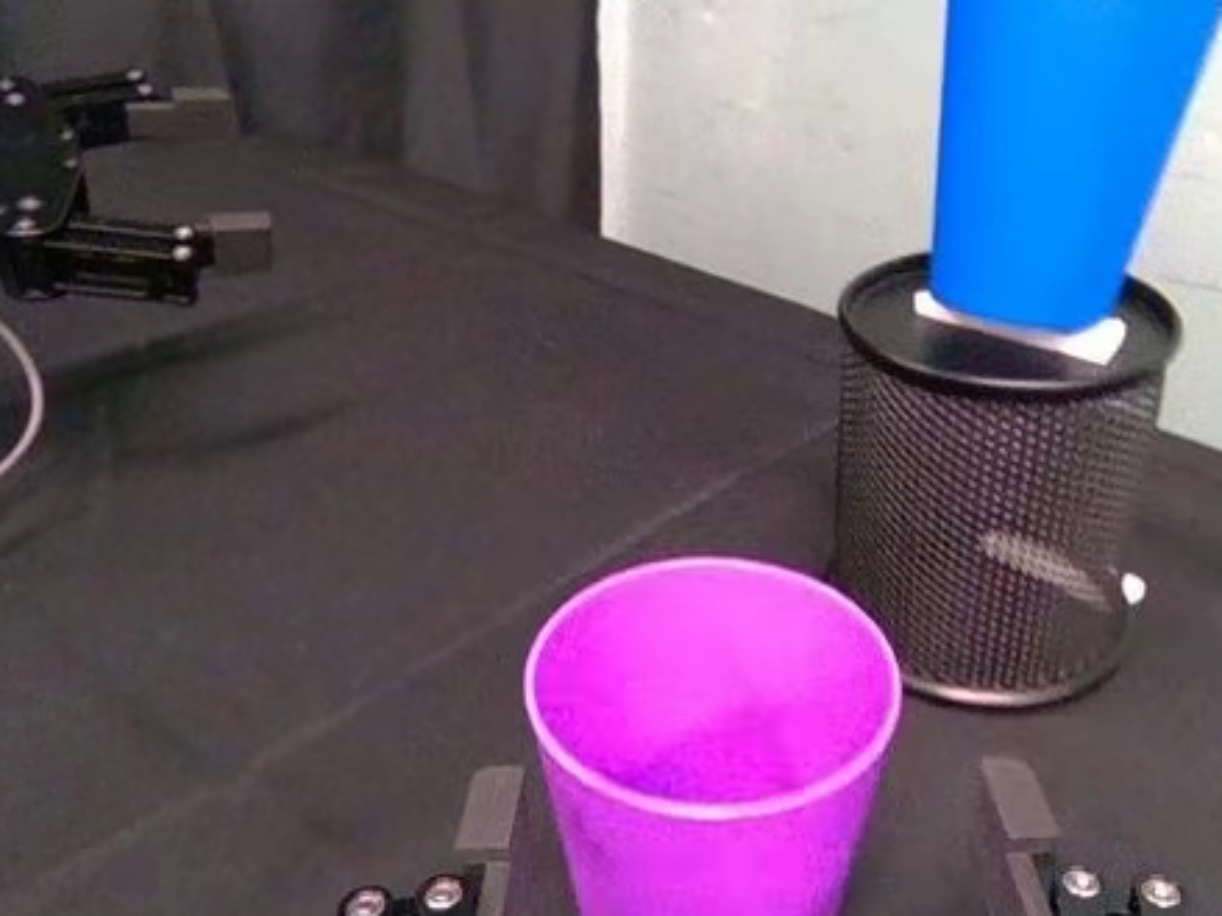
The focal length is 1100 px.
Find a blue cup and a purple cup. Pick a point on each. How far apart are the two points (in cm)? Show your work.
Blue cup: pixel (1075, 43), depth ≈ 22.7 cm
Purple cup: pixel (711, 697), depth ≈ 22.3 cm
Offset across the image ≈ 15.5 cm
Depth offset = 22.7 - 22.3 = 0.4 cm
Total distance = √(offset across the image² + depth offset²) = √(15.5² + 0.4²) = 15.5 cm
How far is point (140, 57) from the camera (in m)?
0.77
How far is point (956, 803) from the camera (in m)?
0.26
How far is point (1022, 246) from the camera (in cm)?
24.9
